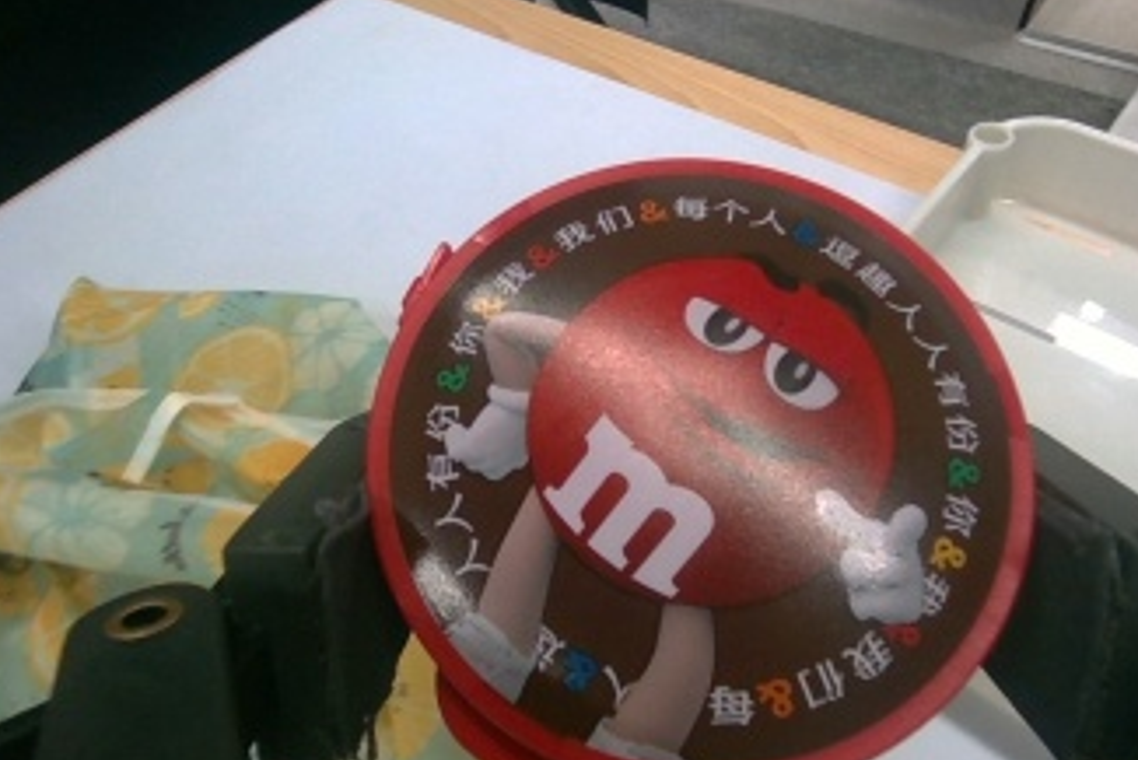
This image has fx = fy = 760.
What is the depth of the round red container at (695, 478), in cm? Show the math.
Real span ≈ 6.4 cm
Edge pixels: (369, 478), (1027, 478)
Apparent span = 1027 − 369 = 658 px
Distance from the camera = focal length × real span ÷ apparent span = 760 × 6.4 ÷ 658 = 7.4 cm
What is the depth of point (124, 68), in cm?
50.4
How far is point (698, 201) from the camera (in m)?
0.082
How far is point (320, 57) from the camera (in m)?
0.438
